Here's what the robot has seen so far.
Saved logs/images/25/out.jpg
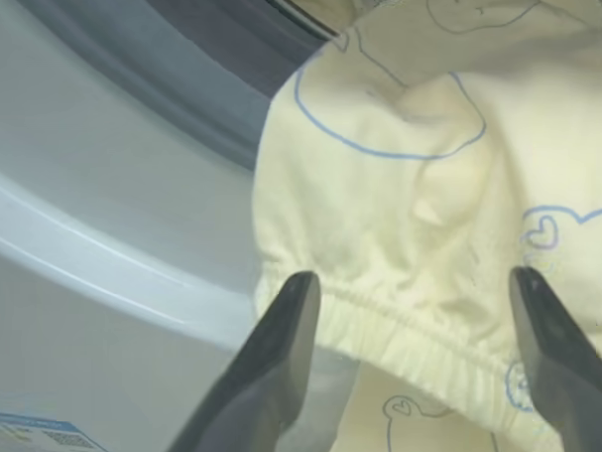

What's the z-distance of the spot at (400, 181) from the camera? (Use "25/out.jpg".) 5.0 inches.
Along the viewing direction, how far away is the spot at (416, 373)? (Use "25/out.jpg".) 5.2 inches.
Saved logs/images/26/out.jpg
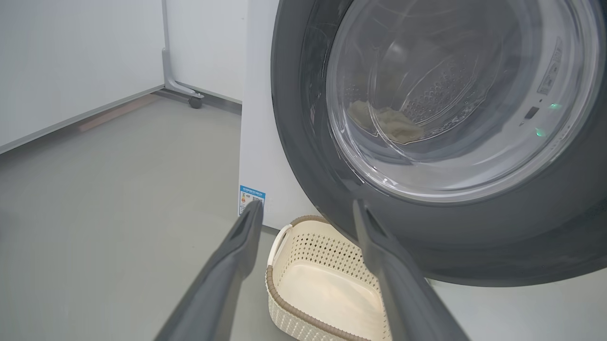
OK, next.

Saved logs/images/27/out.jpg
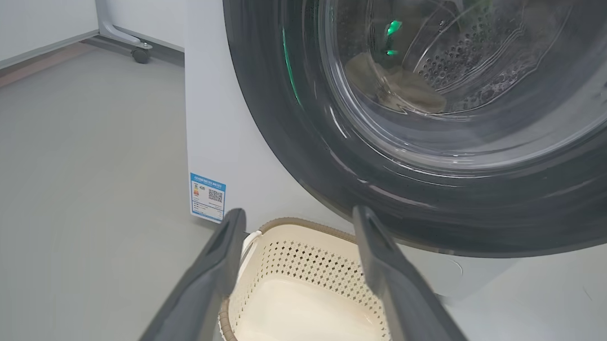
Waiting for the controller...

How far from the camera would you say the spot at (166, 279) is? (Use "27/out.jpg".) 16.5 inches.
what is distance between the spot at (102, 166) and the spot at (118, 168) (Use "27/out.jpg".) 1.1 inches.
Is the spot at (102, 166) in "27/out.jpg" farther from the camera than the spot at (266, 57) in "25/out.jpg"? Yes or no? Yes.
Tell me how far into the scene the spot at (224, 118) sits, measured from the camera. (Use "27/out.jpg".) 13.3 inches.
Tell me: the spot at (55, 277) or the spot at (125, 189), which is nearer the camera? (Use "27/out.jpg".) The spot at (55, 277).
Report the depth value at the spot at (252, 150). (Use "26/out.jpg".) 16.9 inches.
